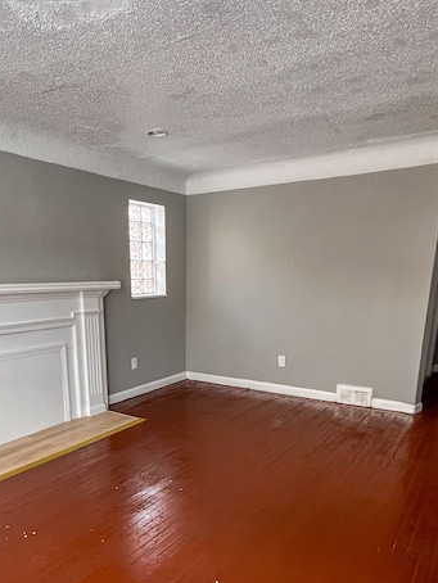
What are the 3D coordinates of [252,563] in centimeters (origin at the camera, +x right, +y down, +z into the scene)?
(17, 133, 201)

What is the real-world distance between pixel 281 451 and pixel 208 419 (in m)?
0.95

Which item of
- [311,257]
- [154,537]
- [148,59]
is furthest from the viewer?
[311,257]

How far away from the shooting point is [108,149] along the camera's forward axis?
4.46 m

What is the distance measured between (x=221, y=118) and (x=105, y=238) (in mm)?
1583

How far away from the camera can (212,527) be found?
2308mm

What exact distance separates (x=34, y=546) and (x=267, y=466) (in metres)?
1.72

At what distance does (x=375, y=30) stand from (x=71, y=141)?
101 inches

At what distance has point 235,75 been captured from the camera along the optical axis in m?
2.92

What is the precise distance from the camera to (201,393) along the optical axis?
202 inches

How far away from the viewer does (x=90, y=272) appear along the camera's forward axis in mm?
4355

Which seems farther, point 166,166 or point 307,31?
point 166,166

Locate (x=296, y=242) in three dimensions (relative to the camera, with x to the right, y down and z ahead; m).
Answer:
(0.78, -0.44, 5.14)

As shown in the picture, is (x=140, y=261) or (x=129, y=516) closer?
(x=129, y=516)

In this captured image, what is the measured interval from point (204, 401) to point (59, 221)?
90.7 inches

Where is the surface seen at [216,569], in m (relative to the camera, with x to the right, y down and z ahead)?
(-0.01, 1.33, 1.94)

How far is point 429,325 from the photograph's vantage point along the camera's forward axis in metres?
4.71

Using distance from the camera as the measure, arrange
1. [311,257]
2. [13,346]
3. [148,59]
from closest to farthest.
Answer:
[148,59] → [13,346] → [311,257]

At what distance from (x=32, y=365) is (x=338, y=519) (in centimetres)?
264

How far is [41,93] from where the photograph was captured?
3051 mm

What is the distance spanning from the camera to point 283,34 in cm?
249

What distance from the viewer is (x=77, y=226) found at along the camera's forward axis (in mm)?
4251

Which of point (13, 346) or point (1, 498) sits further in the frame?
point (13, 346)
